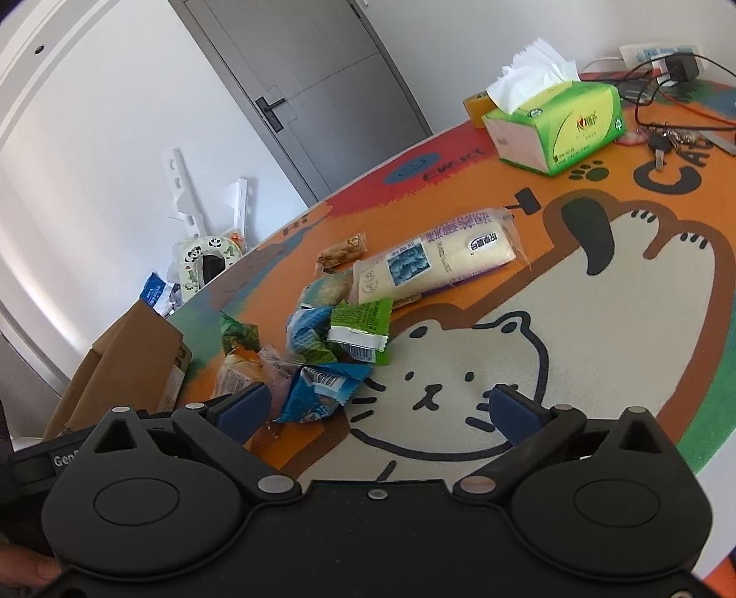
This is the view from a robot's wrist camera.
Prompt: Is the spot at [281, 80] nearer to the point the photo was taken from than the spot at [405, 174]?
Response: no

Prompt: which is deeper the spot at [532, 58] or the spot at [266, 188]
Reply in plain English.
Response: As for the spot at [532, 58] and the spot at [266, 188], the farther away is the spot at [266, 188].

Prompt: Is the spot at [599, 60] more in the foreground than the spot at [635, 421]?
Response: no

Prompt: How much distance separates the camera from the spot at [400, 24]? Reply in plain English.
Response: Looking through the camera, the spot at [400, 24] is about 115.3 cm away.

Prompt: Now find how far the spot at [635, 421] is from the spot at [266, 188]. Reply in plain English.
Response: From the spot at [266, 188] to the spot at [635, 421] it is 192.7 cm.

Prompt: Can you estimate how far the spot at [405, 174] is from the spot at [281, 80]? Reply in plain English.
Response: The distance from the spot at [281, 80] to the spot at [405, 174] is 151.9 cm.

Prompt: How far does the spot at [400, 24] sit from the spot at [532, 58]? Reply in plain English.
Response: The actual distance between the spot at [532, 58] and the spot at [400, 24] is close to 134.1 cm.

